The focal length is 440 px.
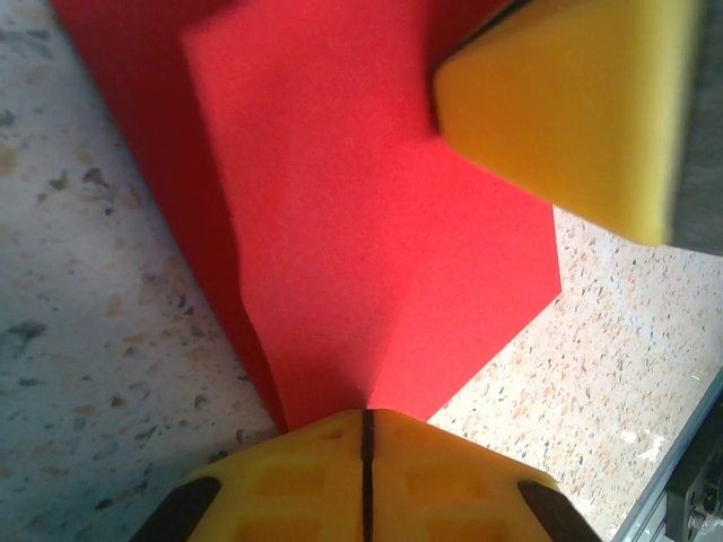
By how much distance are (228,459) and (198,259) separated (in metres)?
0.03

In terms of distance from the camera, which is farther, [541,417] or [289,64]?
[541,417]

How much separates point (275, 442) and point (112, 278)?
0.04m

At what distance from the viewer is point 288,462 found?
6.8 cm

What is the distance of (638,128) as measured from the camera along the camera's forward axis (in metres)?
0.05

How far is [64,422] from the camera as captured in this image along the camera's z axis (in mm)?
60

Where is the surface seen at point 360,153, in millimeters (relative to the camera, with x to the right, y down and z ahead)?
(0, -20, 74)

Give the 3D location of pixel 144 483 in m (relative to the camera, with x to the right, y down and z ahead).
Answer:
(-0.034, 0.034, 0.068)

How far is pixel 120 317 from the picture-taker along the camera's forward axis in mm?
62

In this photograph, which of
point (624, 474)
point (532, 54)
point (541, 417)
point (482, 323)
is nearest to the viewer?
point (532, 54)

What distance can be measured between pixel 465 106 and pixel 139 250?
0.05 m

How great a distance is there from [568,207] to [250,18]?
5.2cm

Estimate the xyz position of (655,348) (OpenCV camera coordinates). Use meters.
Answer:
(0.136, 0.036, 0.201)

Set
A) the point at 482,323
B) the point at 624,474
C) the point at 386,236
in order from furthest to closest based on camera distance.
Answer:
1. the point at 624,474
2. the point at 482,323
3. the point at 386,236

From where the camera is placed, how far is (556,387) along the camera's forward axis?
147 mm

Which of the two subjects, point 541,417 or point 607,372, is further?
point 607,372

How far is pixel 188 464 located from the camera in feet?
0.24

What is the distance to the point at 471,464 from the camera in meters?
0.07

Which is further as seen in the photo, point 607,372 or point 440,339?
point 607,372

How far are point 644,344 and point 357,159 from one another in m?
0.18

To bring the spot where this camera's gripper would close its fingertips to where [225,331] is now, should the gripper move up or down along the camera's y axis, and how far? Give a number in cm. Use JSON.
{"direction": "up", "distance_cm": 2.4}

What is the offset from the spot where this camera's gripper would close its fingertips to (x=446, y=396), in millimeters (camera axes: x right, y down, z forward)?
(20, -3, 16)

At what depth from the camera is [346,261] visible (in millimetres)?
78

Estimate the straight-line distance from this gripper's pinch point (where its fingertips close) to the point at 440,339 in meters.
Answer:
0.03

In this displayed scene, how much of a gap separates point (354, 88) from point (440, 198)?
0.099 ft

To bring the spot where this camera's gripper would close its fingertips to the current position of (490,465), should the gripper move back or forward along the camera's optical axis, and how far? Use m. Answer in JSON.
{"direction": "back", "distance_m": 0.028}

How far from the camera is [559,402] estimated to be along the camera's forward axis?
151 mm
